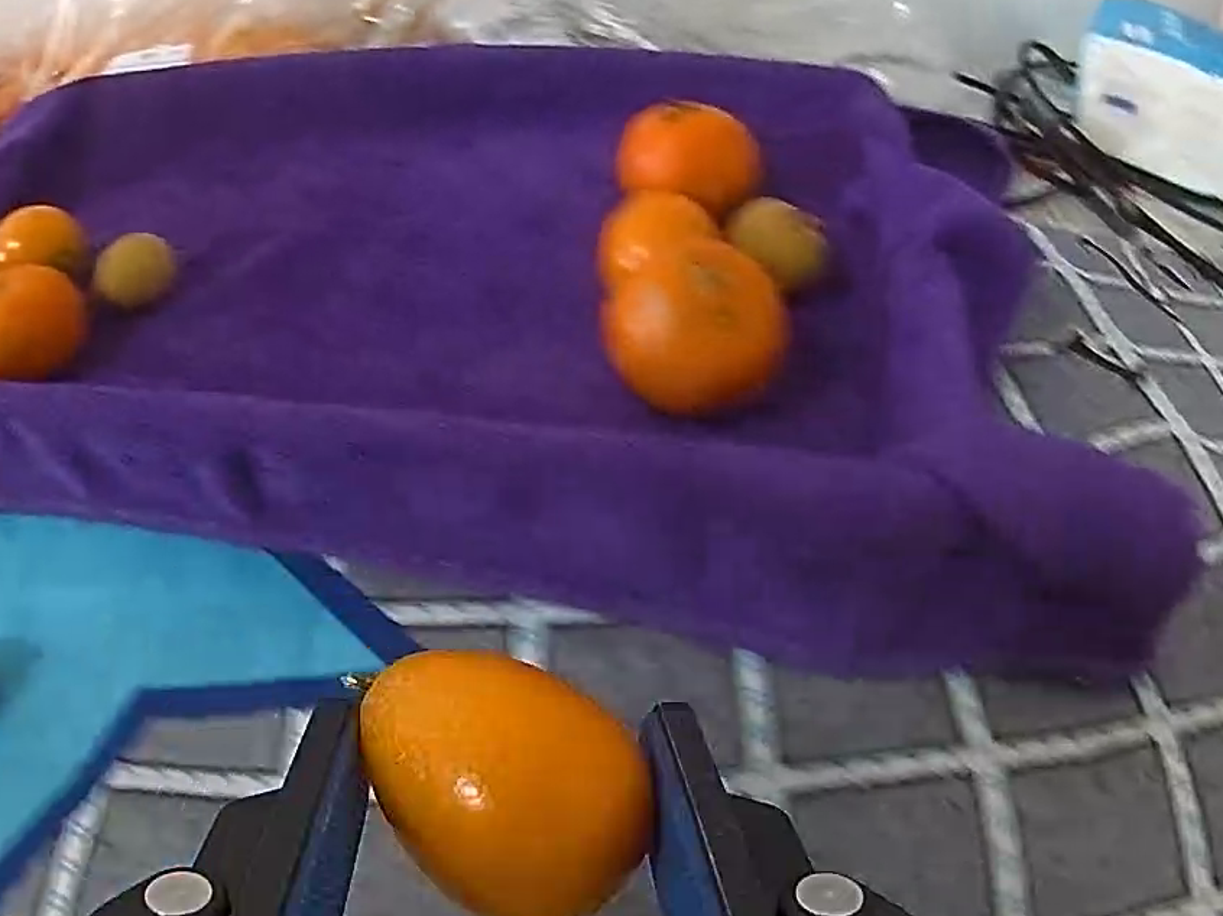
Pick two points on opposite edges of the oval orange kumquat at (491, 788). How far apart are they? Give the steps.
Physical size ≈ 3.0 cm
Opposite edges: (422, 871), (577, 688)
Apparent size = √((577 - 422)² + (871 - 688)²) = 240 px
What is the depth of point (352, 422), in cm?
16.6
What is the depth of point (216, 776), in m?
0.157
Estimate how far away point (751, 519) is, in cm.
15.2
